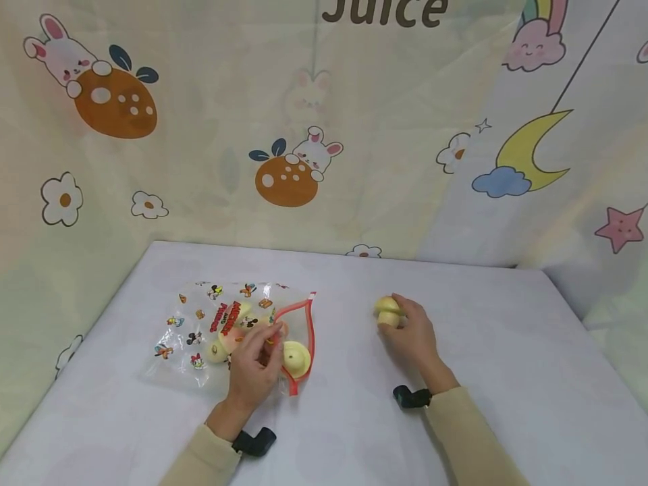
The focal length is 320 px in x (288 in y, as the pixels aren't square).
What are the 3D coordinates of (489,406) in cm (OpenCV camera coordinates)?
(26.8, 29.6, 53.9)

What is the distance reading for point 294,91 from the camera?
1.733ft

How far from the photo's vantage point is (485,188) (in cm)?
67.6

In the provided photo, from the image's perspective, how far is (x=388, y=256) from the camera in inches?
32.57

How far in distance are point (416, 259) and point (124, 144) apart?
717 millimetres

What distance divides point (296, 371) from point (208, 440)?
16.6cm

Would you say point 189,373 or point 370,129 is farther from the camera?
point 370,129

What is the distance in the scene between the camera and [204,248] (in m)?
0.762

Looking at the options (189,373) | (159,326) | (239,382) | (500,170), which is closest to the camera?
(239,382)

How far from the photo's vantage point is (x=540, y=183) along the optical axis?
2.174 feet

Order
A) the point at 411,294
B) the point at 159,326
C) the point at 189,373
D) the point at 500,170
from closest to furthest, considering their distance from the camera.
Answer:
1. the point at 189,373
2. the point at 159,326
3. the point at 500,170
4. the point at 411,294

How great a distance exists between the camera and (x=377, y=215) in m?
0.725

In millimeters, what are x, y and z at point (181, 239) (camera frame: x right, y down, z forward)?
(-365, -9, 783)

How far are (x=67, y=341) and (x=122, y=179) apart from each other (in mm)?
346

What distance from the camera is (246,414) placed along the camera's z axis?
431 millimetres

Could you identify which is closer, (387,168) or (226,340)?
(226,340)

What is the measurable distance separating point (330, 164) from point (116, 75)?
39.4 cm

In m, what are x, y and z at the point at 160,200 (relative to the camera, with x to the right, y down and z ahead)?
(-0.366, -0.107, 0.679)

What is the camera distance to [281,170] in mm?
634

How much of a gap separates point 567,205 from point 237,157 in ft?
2.354

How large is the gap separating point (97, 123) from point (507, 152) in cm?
74.5

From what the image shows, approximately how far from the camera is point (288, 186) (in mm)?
663

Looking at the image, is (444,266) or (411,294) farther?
(444,266)
